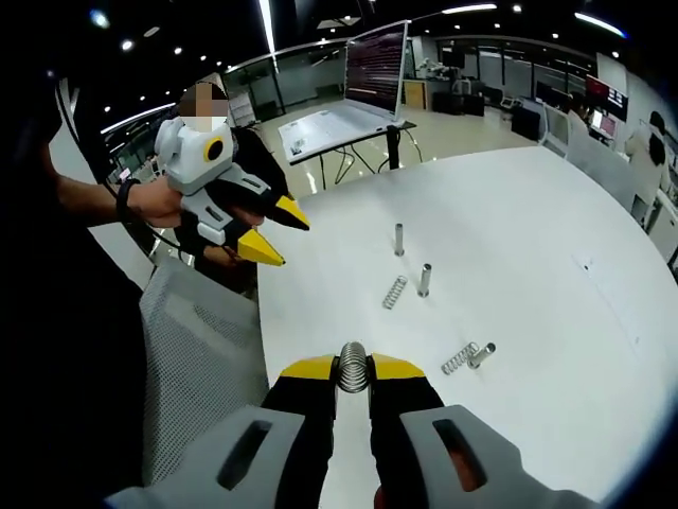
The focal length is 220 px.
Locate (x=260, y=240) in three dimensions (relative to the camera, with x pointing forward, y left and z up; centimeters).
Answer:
(20.5, 8.5, 1.8)

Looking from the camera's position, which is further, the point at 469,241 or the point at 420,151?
the point at 420,151

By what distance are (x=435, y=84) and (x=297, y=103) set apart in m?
3.263

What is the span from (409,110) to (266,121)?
349.0cm

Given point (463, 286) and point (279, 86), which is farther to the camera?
point (279, 86)

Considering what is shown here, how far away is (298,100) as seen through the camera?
4.392 meters

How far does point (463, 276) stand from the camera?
1.009ft

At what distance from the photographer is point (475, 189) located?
45.1 centimetres

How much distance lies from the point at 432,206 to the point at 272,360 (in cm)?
40.3

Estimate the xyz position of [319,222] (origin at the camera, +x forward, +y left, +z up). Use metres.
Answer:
(0.457, 0.059, 0.076)

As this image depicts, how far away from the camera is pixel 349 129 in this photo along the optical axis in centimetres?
42.9

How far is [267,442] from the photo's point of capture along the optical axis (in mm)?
42

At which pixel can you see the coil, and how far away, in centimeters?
(352, 366), 10.6 centimeters

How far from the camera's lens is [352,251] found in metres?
0.382

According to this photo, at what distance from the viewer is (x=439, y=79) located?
10.924 feet

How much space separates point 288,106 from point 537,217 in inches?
229.39

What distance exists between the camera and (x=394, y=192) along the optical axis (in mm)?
486

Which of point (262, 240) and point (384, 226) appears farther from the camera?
point (384, 226)
